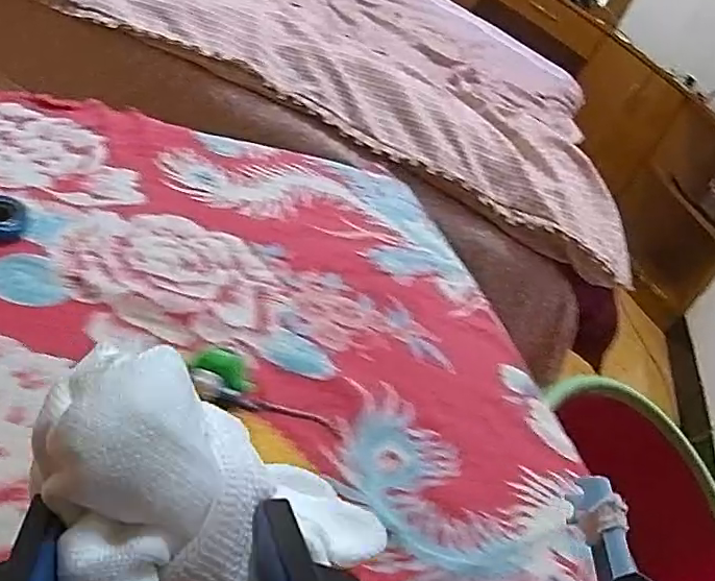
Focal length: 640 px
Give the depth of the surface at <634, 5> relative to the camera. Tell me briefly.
In camera coordinates, the surface at <634, 5> has a depth of 295.8 cm.
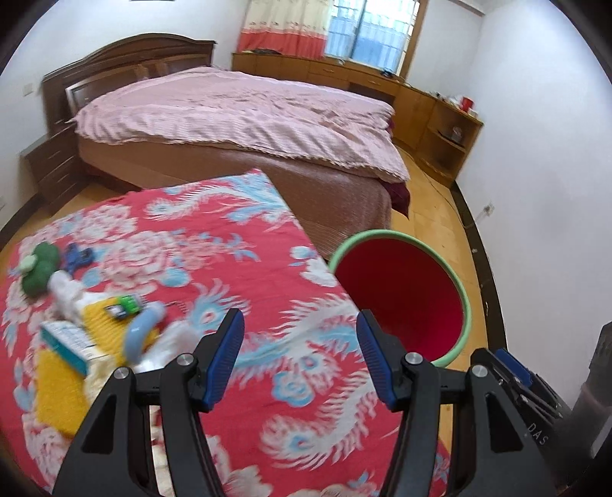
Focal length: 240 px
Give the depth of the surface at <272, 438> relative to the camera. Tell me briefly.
In camera coordinates, the surface at <272, 438> has a depth of 15.1 cm.
